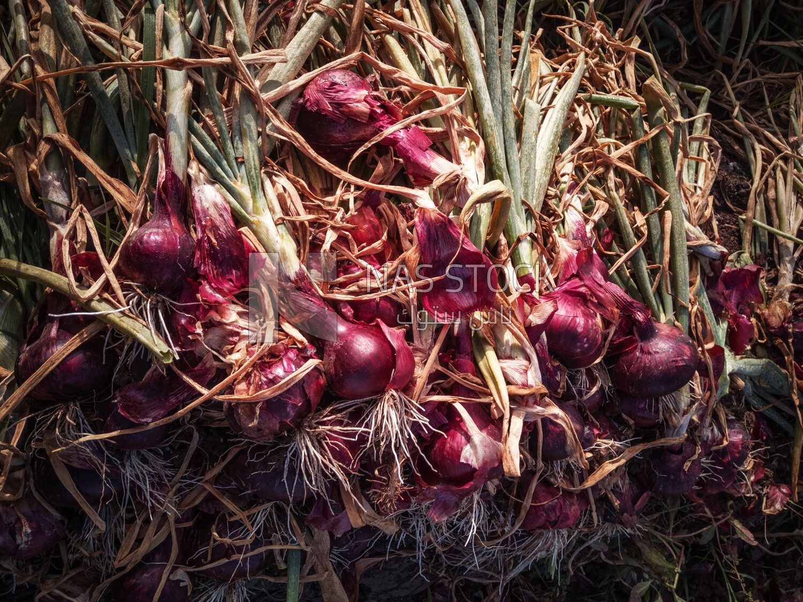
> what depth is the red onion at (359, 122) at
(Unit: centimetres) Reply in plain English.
The red onion at (359, 122) has a depth from the camera of 49.3 cm.
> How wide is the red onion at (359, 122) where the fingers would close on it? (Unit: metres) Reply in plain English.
The width across the red onion at (359, 122) works out to 0.055 m.
